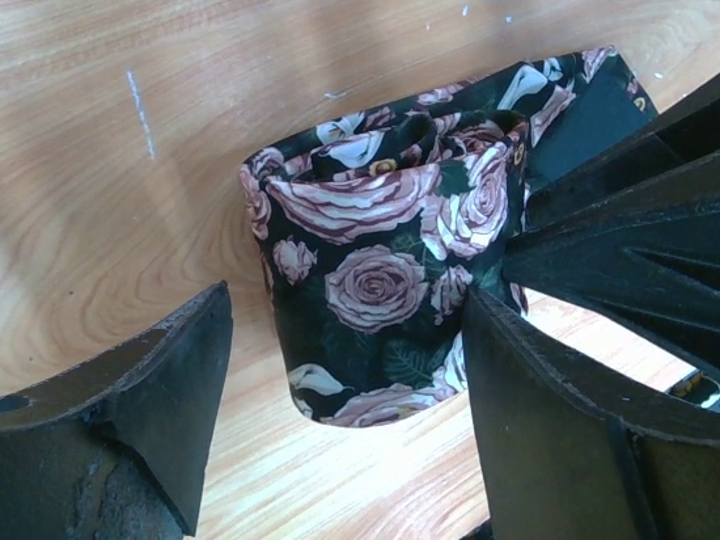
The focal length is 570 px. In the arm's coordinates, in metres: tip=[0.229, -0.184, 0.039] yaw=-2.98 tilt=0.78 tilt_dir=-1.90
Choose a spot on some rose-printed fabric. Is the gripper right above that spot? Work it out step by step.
Rose-printed fabric: pixel (385, 195)
Going straight down, the gripper lands at: (346, 297)
Offset right in the image ≈ 0.001 m
Offset up in the image ≈ 0.029 m
Image right, in the arm's axes = (cos(yaw), sin(yaw)) = (cos(-2.98), sin(-2.98)) = (-0.987, -0.161)
Image up, in the arm's axes = (-sin(yaw), cos(yaw)) = (0.161, -0.987)
Move = offset right * image right + offset up * image up = 0.001 * (-0.987, -0.161) + 0.029 * (0.161, -0.987) = (0.004, -0.029) m
New position = tip + move = (0.229, -0.184) + (0.004, -0.029) = (0.233, -0.213) m
Length of the move = sqrt(0.004^2 + (-0.029)^2) = 0.029 m
Lined up (within 0.02 m)? 0.029 >= 0.02, so no
